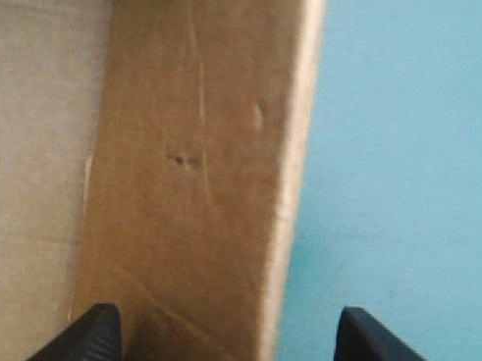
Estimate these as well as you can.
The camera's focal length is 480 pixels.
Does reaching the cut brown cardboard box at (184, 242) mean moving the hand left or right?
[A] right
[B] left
B

